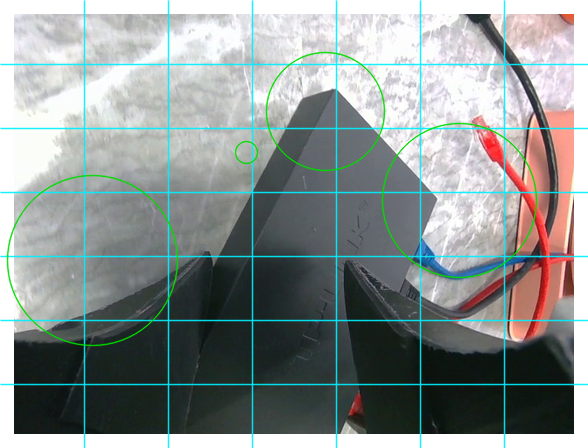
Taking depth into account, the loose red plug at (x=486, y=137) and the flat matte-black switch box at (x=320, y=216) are 21 cm apart.
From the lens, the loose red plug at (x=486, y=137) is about 28 cm away.
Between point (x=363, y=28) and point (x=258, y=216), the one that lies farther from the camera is point (x=363, y=28).
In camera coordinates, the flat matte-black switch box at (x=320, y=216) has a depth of 15 cm.
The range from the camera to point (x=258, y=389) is 14 cm.
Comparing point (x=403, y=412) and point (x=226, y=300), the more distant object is point (x=226, y=300).
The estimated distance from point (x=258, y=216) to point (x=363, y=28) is 13 cm.
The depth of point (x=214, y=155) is 15 cm.
